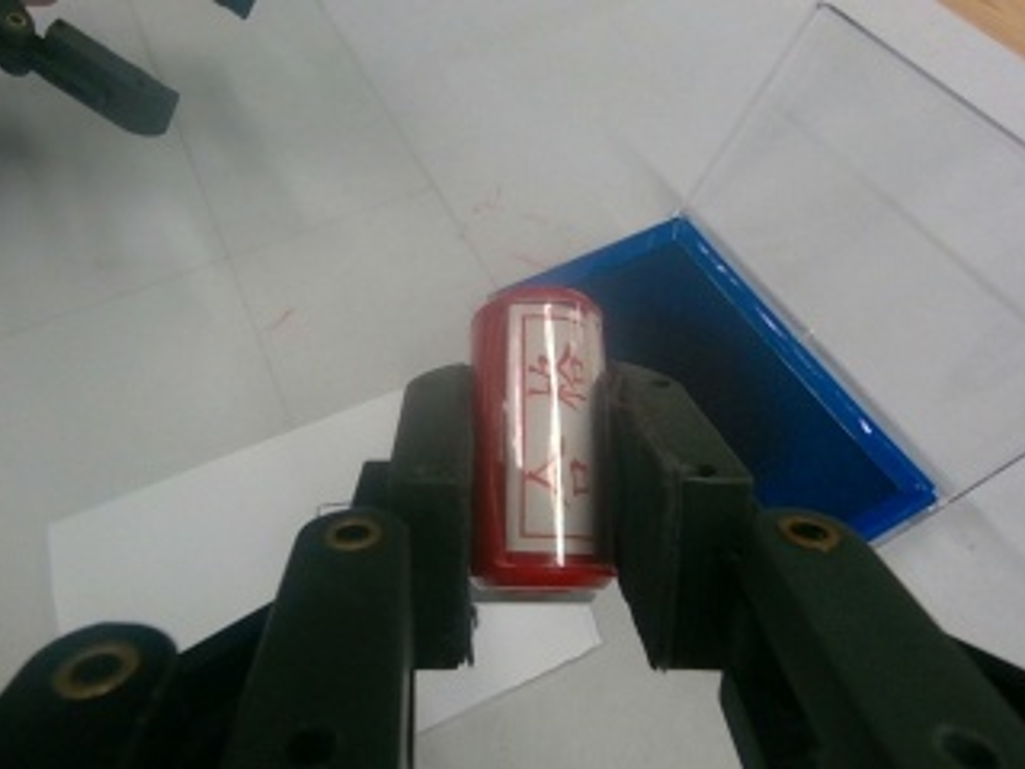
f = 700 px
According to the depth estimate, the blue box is 249 mm from the camera.
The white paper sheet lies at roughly 217 mm from the camera.
